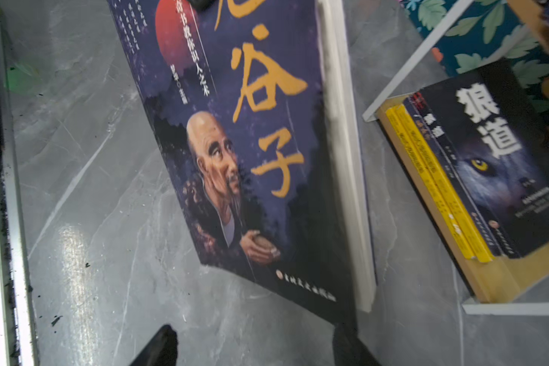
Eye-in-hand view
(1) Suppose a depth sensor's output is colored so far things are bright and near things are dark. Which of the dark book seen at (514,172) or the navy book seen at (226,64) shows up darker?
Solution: the navy book
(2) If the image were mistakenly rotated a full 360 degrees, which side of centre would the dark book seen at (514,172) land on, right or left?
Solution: right
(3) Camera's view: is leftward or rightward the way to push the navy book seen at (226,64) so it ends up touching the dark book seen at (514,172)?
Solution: rightward
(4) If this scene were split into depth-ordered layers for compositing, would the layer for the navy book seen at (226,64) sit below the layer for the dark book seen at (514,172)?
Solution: no
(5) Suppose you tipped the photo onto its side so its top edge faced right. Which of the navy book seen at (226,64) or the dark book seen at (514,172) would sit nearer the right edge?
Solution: the navy book
